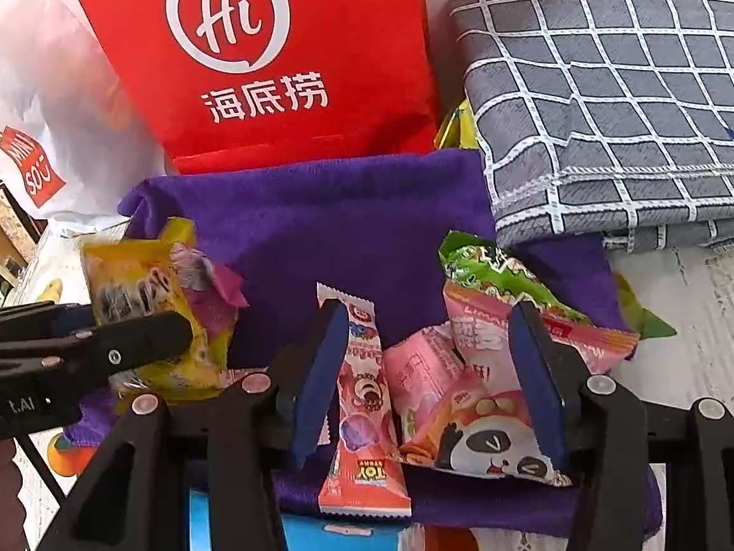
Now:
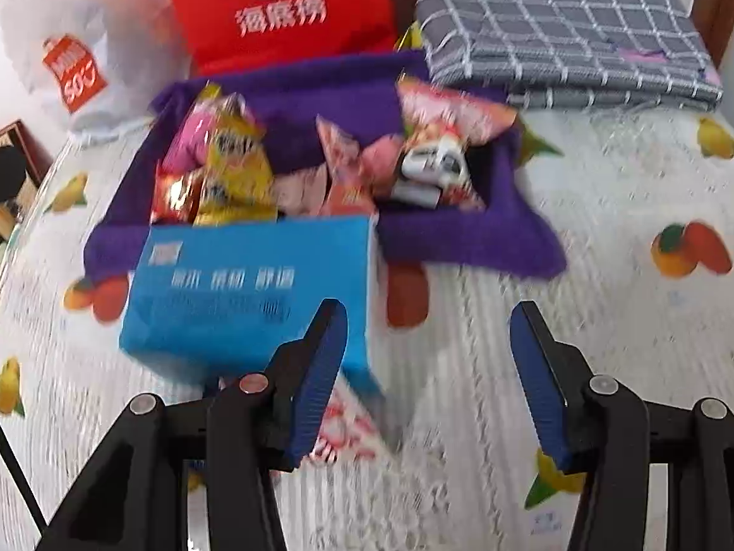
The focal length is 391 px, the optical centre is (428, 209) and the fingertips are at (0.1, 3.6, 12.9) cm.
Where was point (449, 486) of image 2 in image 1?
out of view
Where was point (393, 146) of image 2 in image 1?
[434, 355]
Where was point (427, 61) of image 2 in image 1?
[488, 180]
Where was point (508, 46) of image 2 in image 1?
[613, 164]
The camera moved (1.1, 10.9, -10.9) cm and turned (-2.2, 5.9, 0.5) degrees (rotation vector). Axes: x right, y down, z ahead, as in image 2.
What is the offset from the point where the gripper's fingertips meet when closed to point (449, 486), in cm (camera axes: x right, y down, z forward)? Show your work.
Same point in image 1: out of view, so can't triangulate
Estimated depth ~ 16.6 cm
Right of the camera ~ 1.1 cm
Down from the camera ~ 14.4 cm
Offset = (right, down, depth) - fingertips = (1.1, 14.4, 16.6) - (0.1, 3.6, 12.9) = (1.0, 10.8, 3.7) cm
Between the fingers? no
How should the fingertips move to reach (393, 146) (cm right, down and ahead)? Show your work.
Same point in image 1: (434, 355)
Lens distortion: small
Corrected for the turn = (434, 355) rotated by (2.2, -5.9, -0.5) degrees = (395, 339)
Shift in y = 339 - 146 = 193 px
Pixels from centre = 339 - 209 = 130 px
Depth = (focal length * move down - pixels from centre * move ahead) / shift = (391 * 10.9 - 130 * (-10.9)) / 193 = (4261.9 - (-1417)) / 193 = 5678.9 / 193 = 29.4 cm
Right of the camera = (x - centre x) * depth / focal length = (393 - 428) * 29.4 / 391 = -2.6 cm
Down from the camera = (y - centre y) * depth / focal length = (146 - 209) * 29.4 / 391 = -4.7 cm
Offset = (right, down, depth) - fingertips = (-2.6, -4.7, 29.4) - (0.1, 3.6, 12.9) = (-2.7, -8.3, 16.5) cm
Between the fingers? no
